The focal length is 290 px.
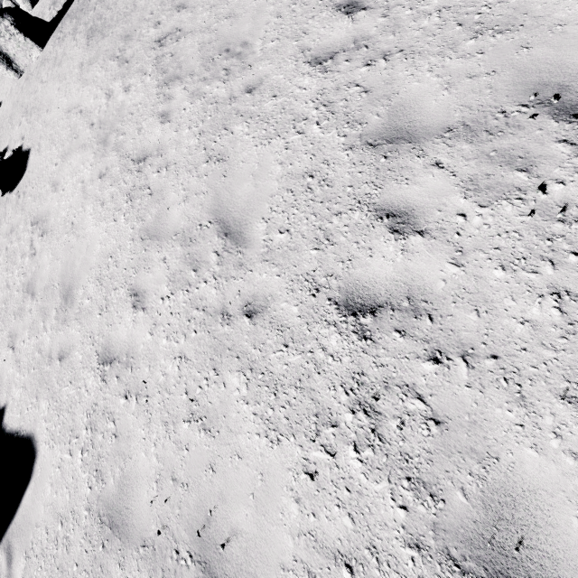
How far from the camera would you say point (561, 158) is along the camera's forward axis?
2764 mm

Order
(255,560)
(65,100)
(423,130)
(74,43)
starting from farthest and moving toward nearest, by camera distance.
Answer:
(74,43)
(65,100)
(423,130)
(255,560)

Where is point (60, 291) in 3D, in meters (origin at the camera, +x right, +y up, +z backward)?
(-4.83, -0.05, -6.10)

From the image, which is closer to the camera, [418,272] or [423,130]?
[418,272]

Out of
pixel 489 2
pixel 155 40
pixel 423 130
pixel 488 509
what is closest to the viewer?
pixel 488 509

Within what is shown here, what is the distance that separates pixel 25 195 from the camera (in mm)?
8828

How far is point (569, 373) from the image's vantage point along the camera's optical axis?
2.25 metres

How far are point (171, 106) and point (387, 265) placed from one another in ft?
20.2

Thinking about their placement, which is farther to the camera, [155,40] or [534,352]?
[155,40]

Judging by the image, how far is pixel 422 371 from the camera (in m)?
2.65

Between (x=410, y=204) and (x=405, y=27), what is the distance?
117 inches

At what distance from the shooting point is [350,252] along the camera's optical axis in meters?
3.34

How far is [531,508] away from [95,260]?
7.09 metres

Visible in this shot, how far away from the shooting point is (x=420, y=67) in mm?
3789

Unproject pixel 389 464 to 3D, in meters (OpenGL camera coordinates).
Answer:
(0.88, -1.54, -2.53)

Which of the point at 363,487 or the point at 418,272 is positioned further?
the point at 418,272

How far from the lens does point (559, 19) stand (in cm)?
324

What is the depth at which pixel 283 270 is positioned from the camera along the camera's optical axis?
3680 mm

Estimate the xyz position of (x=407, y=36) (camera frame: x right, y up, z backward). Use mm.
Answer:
(1666, 3542, -4055)

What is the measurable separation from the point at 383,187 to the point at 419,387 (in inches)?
88.5

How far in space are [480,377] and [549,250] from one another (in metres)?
1.29

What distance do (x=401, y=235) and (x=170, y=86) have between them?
667 centimetres

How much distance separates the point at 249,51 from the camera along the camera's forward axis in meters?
5.66
